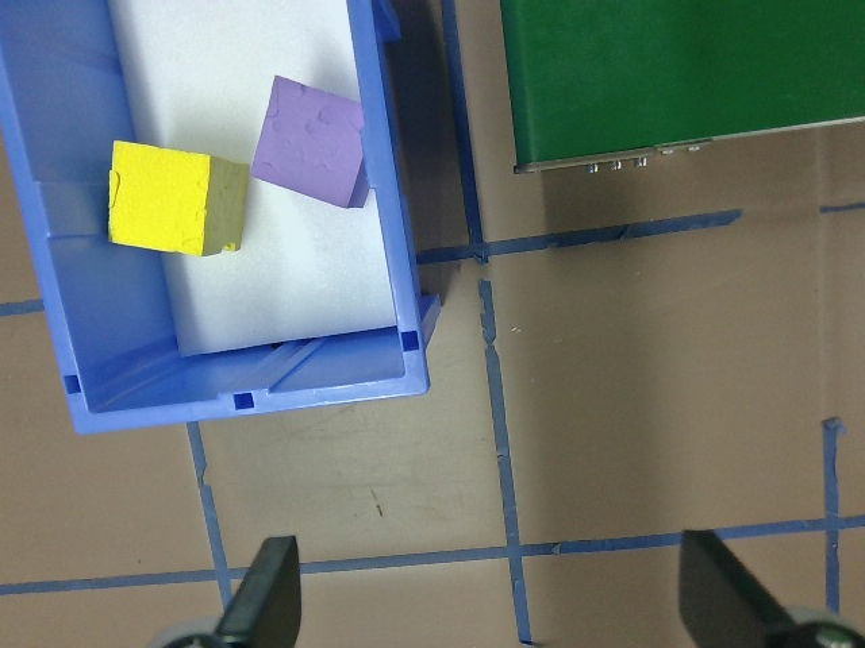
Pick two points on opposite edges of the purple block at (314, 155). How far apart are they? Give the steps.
Real span ≈ 5.9 cm
Edges: (302, 194), (334, 93)
Apparent span = sqrt((334 - 302)^2 + (194 - 93)^2) = 106 px
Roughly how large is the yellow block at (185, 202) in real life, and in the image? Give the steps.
Real span ≈ 8.2 cm
Edges: (109, 191), (245, 212)
Apparent span = sqrt((245 - 109)^2 + (212 - 191)^2) = 138 px
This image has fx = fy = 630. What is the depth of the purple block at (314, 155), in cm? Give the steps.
Distance = focal length * real span / apparent span = 630 * 5.9 / 106 = 35.1 cm
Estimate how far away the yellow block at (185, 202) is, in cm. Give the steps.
Distance = focal length * real span / apparent span = 630 * 8.2 / 138 = 37.4 cm
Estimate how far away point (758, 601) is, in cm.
11.2
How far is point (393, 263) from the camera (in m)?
0.32
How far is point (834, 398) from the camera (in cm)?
44.7
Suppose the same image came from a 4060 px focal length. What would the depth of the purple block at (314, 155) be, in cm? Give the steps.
Distance = focal length * real span / apparent span = 4060 * 5.9 / 106 = 226.0 cm
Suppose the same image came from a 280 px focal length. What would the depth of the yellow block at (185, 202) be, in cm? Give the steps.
Distance = focal length * real span / apparent span = 280 * 8.2 / 138 = 16.6 cm
